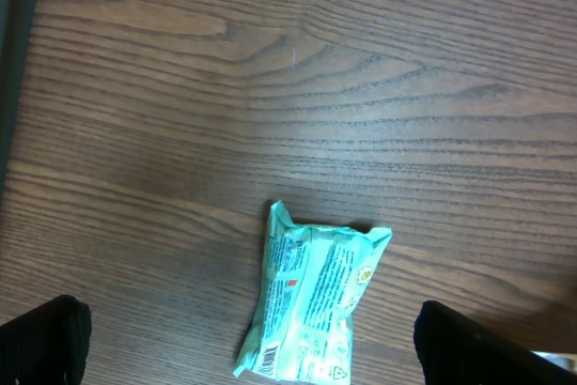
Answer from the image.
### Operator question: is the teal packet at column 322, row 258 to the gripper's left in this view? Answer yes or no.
no

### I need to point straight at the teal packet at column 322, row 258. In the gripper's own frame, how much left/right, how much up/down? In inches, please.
right 1.8, then down 2.2

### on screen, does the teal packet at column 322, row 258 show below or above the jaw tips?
above

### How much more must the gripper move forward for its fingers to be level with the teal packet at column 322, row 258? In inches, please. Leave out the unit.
4.0

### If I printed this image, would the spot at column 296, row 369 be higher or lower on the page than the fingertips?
lower

